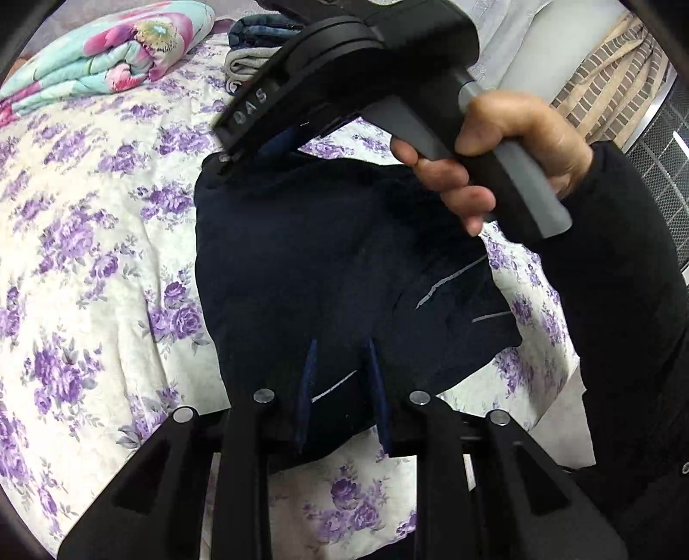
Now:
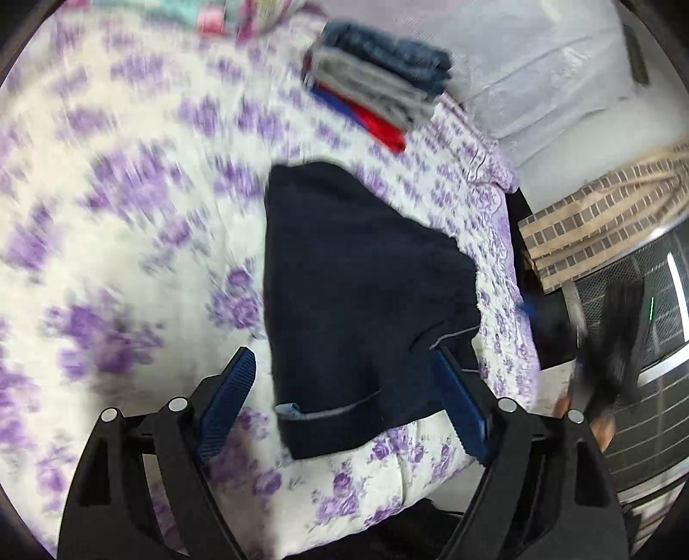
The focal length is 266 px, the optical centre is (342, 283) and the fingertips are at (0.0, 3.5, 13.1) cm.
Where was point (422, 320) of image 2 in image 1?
[397, 276]
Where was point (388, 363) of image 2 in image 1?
[368, 336]
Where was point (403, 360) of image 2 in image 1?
[388, 327]
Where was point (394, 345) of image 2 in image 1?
[370, 314]
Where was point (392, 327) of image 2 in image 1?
[361, 295]
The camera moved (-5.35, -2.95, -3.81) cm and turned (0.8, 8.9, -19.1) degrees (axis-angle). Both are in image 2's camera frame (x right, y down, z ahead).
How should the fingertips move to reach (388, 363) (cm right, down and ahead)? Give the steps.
Same point in image 1: (368, 336)
Lens distortion: small
Corrected for the turn = (368, 336) rotated by (-0.8, -8.9, 19.1) degrees = (308, 339)
Disparity in x = 308 - 388 = -80 px
Pixels from centre = 308 - 342 = -34 px
Depth = (focal length * move right - pixels from centre * move ahead) / disparity = (266 * (-5.35) - (-34) * (-3.81)) / (-80) = (-1423.1 - 129.54) / (-80) = -1552.64 / (-80) = 19.4 cm
Right of the camera ~ 3.5 cm
Down from the camera ~ 6.1 cm
From the fingertips = (right, down, depth) - fingertips = (3.5, 6.1, 19.4) - (0.0, 3.5, 13.1) = (3.5, 2.6, 6.3) cm
Between the fingers? no
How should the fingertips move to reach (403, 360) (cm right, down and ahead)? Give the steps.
Same point in image 1: (388, 327)
Lens distortion: small
Corrected for the turn = (388, 327) rotated by (-0.8, -8.9, 19.1) degrees = (330, 336)
Disparity in x = 330 - 403 = -73 px
Pixels from centre = 330 - 342 = -12 px
Depth = (focal length * move right - pixels from centre * move ahead) / disparity = (266 * (-5.35) - (-12) * (-3.81)) / (-73) = (-1423.1 - 45.72) / (-73) = -1468.82 / (-73) = 20.1 cm
Right of the camera ~ 4.9 cm
Down from the camera ~ 6.1 cm
From the fingertips = (right, down, depth) - fingertips = (4.9, 6.1, 20.1) - (0.0, 3.5, 13.1) = (4.9, 2.6, 7.0) cm
Between the fingers? no
